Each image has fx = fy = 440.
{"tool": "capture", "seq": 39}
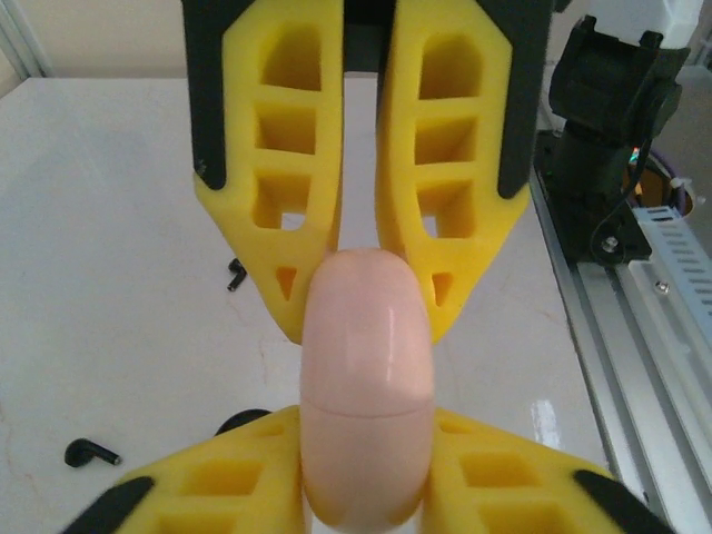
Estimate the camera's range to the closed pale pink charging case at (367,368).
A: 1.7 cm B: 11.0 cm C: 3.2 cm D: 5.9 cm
D
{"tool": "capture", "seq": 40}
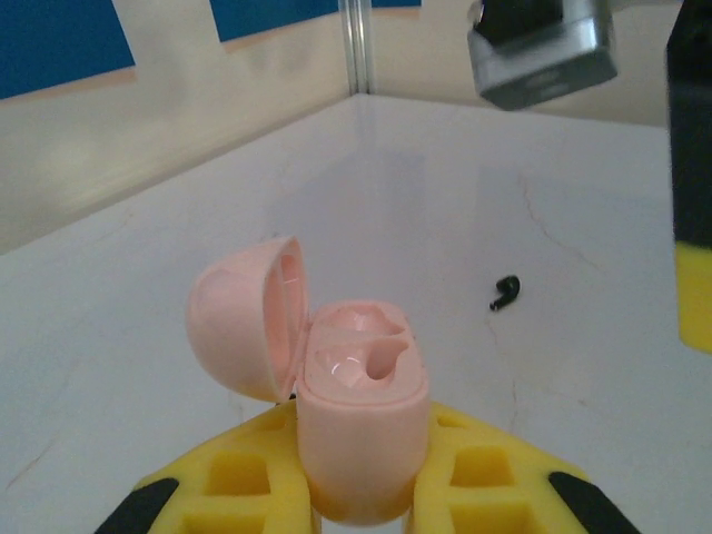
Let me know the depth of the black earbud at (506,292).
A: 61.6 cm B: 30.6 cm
B
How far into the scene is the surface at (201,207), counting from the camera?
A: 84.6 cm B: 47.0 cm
B
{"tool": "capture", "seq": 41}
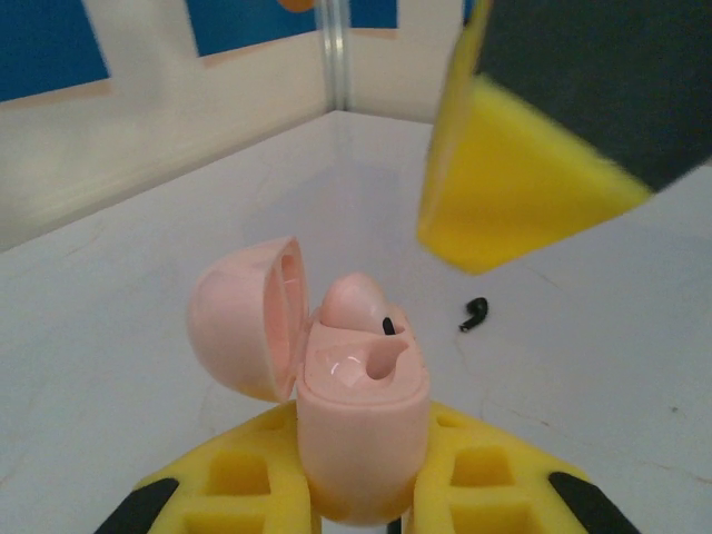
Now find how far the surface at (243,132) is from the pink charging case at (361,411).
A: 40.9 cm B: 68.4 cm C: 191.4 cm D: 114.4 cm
B
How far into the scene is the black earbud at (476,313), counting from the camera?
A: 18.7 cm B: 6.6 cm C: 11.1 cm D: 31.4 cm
D
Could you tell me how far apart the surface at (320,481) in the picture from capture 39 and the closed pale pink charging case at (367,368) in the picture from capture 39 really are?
1.7 cm.
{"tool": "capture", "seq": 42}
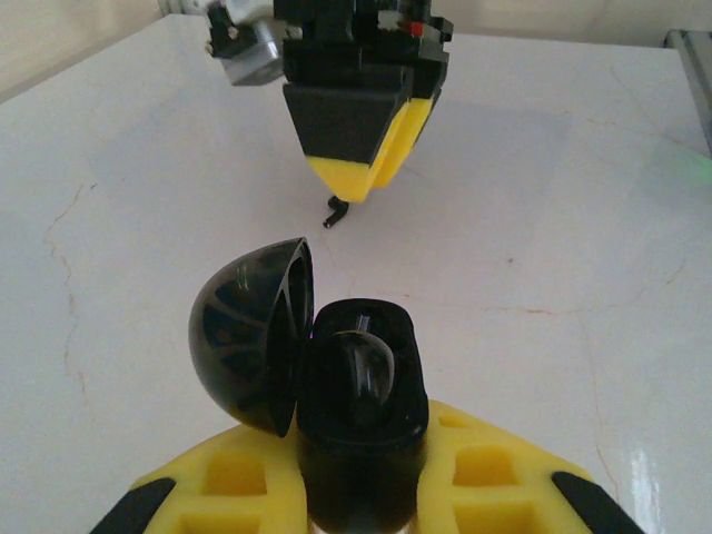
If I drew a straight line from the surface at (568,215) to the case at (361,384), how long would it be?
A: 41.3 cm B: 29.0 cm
B
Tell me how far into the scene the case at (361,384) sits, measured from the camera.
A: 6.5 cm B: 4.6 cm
A
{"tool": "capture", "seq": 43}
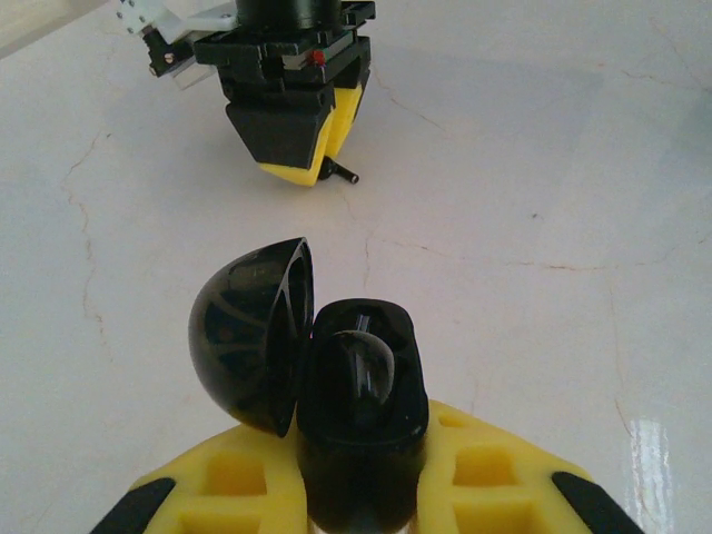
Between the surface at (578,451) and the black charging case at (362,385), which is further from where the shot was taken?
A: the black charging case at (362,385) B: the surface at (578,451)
B
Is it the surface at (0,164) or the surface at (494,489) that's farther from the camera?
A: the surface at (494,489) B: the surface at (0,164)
B
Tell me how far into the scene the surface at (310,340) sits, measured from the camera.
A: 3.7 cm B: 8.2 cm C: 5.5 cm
B
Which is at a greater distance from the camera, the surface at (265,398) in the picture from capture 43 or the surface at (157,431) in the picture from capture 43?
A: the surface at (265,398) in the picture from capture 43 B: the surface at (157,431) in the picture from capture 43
B
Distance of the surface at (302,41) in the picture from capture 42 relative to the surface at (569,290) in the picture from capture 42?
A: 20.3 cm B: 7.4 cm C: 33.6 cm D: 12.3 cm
A
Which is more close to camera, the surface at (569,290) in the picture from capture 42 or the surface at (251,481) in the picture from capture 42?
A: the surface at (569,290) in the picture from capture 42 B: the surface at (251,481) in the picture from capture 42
B
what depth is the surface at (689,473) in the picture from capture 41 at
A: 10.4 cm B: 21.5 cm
B
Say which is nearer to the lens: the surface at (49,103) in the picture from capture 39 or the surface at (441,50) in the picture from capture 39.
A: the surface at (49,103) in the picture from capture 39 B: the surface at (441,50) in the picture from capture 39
B
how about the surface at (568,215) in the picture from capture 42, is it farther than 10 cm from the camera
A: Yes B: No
A
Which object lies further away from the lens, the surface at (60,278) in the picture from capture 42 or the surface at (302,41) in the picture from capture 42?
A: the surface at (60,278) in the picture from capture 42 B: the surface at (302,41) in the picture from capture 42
A
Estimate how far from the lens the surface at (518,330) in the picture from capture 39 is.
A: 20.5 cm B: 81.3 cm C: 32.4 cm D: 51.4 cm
C
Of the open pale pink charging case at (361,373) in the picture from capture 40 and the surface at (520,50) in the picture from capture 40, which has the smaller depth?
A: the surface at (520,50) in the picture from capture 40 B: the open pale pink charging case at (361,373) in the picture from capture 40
B
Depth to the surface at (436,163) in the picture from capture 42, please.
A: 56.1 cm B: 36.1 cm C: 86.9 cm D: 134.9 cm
B
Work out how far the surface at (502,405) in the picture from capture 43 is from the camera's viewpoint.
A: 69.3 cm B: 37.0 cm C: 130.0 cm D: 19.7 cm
D
